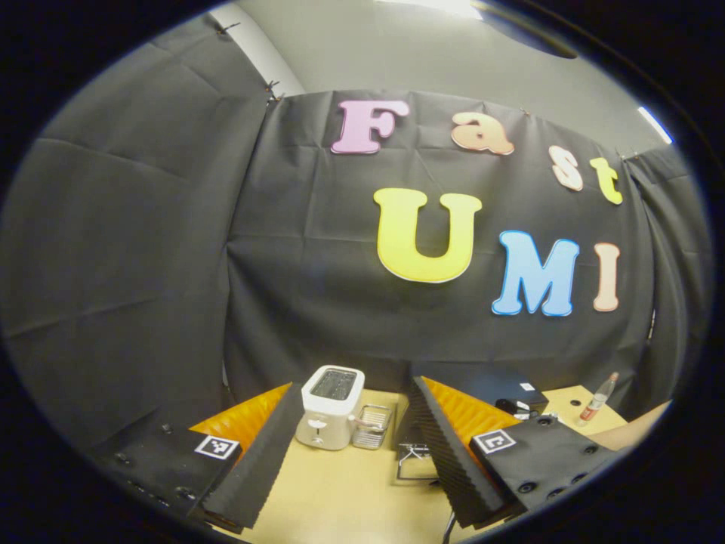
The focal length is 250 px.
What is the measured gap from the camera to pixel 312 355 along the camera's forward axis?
80.4cm

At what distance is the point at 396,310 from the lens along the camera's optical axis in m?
0.756

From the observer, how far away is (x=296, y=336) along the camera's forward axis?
31.69 inches

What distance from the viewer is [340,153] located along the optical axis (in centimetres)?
79.5

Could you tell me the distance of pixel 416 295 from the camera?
2.443ft

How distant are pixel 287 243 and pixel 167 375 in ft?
2.037

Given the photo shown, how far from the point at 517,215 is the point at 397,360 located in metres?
0.713

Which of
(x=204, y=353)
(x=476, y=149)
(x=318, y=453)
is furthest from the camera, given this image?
(x=476, y=149)

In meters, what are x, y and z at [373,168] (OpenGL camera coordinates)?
(0.043, 0.416, -0.781)

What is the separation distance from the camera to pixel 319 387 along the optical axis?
0.497 m

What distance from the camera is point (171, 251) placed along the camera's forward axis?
49.6 cm

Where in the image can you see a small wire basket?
(372,427)

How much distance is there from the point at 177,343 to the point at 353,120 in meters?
1.090

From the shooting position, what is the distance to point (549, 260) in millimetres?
683

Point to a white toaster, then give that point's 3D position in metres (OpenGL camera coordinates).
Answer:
(330, 409), at (-0.061, -0.317, -0.416)

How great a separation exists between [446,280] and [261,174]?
2.584ft

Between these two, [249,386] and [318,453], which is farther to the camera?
[249,386]

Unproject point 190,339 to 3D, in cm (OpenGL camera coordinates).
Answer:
(-50.7, -22.7, -55.7)
